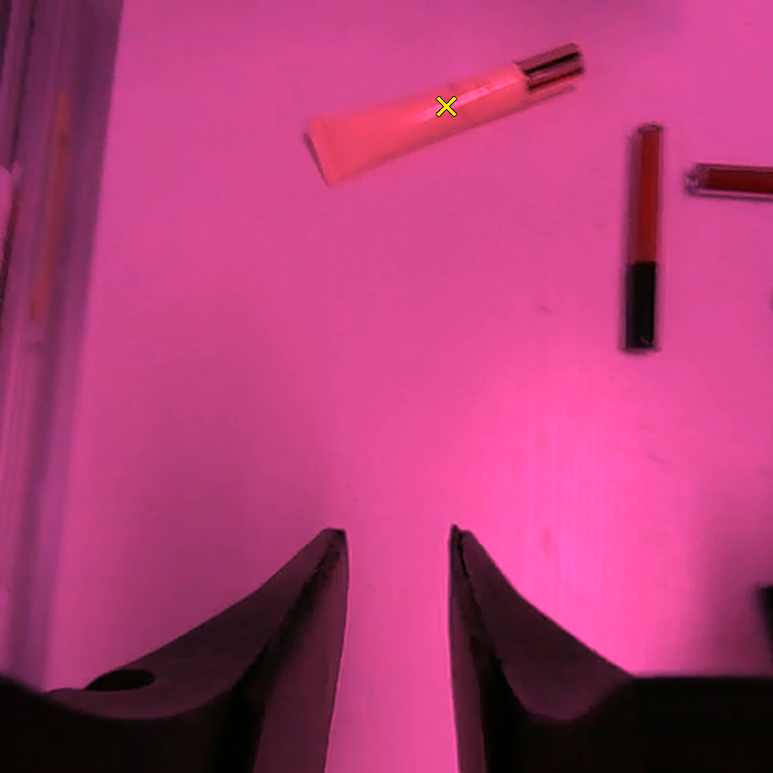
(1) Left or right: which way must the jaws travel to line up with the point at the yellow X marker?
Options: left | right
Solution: right
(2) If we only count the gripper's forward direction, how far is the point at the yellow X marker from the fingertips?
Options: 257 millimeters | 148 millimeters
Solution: 257 millimeters
